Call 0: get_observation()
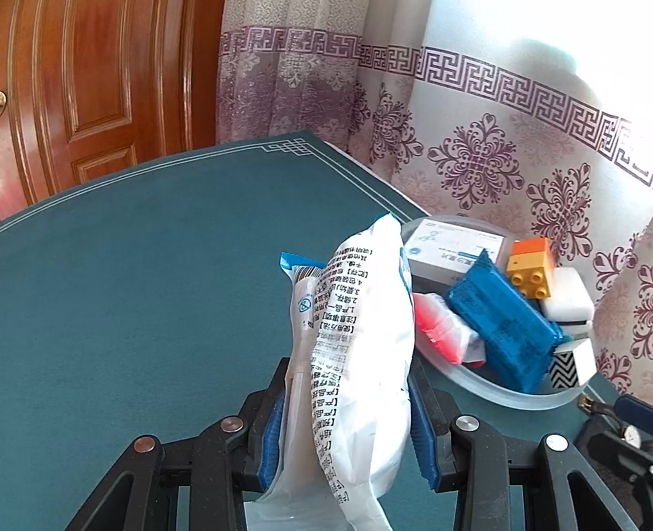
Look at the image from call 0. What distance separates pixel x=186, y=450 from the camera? I'd estimate 6.9 centimeters.
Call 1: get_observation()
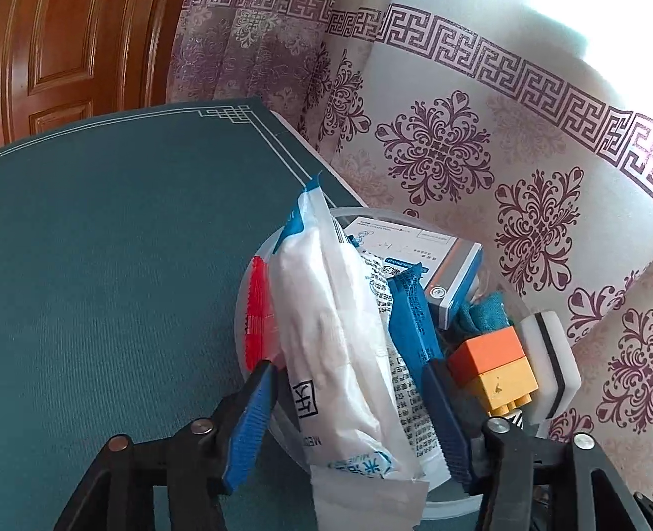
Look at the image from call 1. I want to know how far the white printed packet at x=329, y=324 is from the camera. 10.0 centimeters.
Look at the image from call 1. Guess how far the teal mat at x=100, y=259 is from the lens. Approximately 18.4 centimeters.
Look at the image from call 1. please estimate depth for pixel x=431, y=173 Looks like 33.2 centimeters.
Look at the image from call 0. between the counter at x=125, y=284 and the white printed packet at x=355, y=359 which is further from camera The counter is the more distant one.
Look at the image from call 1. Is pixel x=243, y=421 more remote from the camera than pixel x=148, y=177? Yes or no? no
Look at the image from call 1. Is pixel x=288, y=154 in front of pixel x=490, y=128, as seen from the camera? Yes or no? no
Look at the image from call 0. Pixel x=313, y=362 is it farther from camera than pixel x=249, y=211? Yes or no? no
